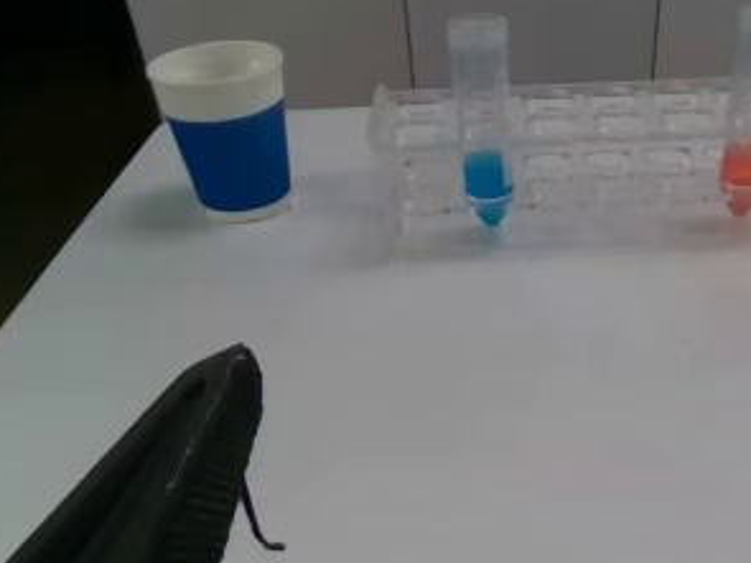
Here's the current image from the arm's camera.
- A pointer held at the blue paper cup should indicate the emptied graduated test tube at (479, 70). Which way in the image does it aim horizontally, right or left?
A: left B: right
- B
- To nest the emptied graduated test tube onto the blue paper cup, which horizontal direction must the emptied graduated test tube move as the camera sees it: right or left?
A: left B: right
- A
